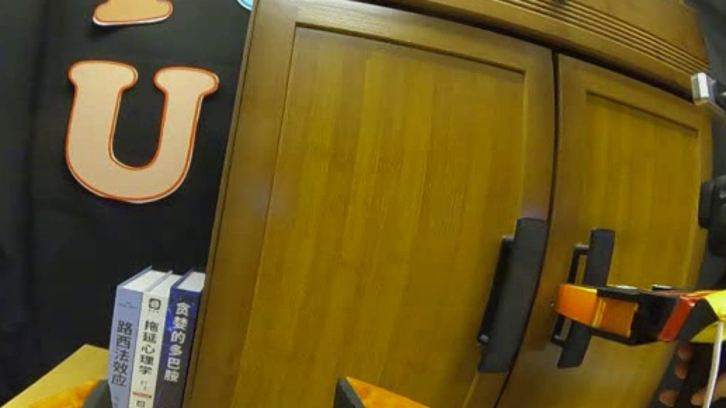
<question>How far away does pixel (25, 189) sit from the point where this was shot? Give it in centimetres. Leave out the unit.</question>
<answer>73</answer>
<question>I want to know how far pixel (34, 361) is from the camera. Give it in centimetres. Leave out the unit.</question>
<answer>77</answer>
<question>I'm checking: pixel (350, 73) further than 50 centimeters from the camera?</question>
<answer>No</answer>
<question>Between pixel (445, 331) and pixel (200, 70), what's closest to the camera?</question>
<answer>pixel (445, 331)</answer>
